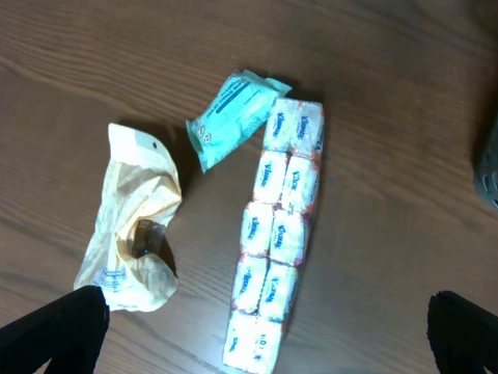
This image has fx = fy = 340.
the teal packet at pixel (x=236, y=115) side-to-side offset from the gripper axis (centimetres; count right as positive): -3
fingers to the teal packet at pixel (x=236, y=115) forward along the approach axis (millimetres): 296
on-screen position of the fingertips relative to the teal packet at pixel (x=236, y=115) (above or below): below
